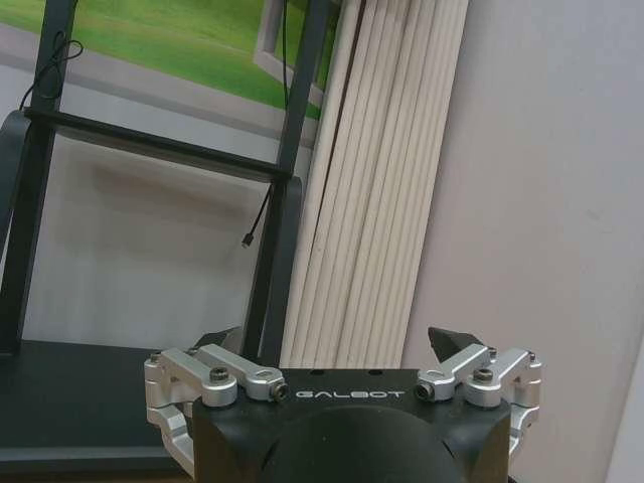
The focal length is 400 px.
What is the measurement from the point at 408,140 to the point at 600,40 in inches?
17.74

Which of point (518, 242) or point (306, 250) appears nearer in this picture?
point (518, 242)

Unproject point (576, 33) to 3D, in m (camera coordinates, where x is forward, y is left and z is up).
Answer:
(0.833, -0.552, 0.453)

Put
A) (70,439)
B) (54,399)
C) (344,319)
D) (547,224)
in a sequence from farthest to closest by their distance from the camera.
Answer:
1. (344,319)
2. (547,224)
3. (54,399)
4. (70,439)

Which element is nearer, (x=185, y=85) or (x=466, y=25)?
(x=185, y=85)

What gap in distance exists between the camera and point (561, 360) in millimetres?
750

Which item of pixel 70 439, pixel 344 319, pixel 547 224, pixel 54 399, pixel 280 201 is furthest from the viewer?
pixel 344 319

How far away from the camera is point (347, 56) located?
3.305 ft

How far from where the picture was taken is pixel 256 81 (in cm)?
105.0

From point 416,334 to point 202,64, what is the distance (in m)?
0.94

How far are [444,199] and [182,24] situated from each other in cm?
82.5

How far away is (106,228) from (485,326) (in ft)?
3.11

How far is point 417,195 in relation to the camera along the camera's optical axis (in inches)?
43.61

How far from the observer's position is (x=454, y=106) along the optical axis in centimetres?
114.4

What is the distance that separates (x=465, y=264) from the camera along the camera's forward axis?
101.4 cm

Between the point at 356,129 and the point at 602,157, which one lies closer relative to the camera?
the point at 602,157

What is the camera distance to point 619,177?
2.333 feet

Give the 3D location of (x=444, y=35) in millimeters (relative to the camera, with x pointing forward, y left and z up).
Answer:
(1080, -350, 580)

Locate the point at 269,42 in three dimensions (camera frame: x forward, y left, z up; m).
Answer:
(1.048, 0.130, 0.543)

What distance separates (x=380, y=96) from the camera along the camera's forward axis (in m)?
1.04

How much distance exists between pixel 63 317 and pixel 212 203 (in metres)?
0.46

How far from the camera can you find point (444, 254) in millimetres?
1089

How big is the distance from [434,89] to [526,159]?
34.3 centimetres
